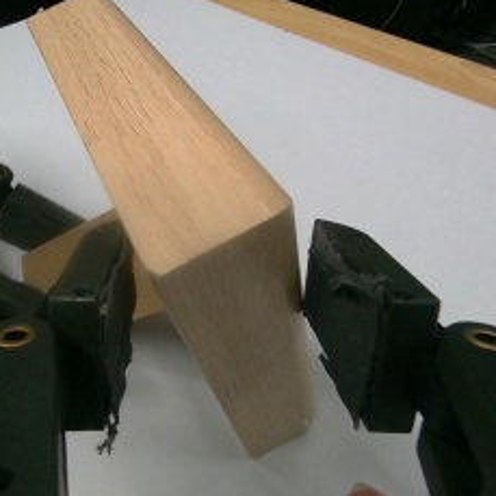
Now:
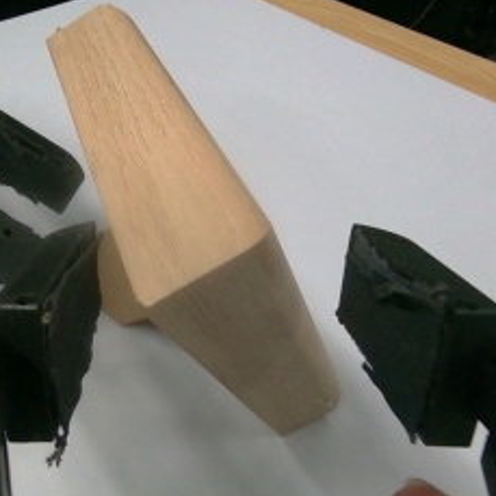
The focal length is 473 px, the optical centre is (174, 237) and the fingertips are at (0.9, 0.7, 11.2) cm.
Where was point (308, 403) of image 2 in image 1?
[286, 420]
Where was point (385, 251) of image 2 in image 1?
[340, 245]
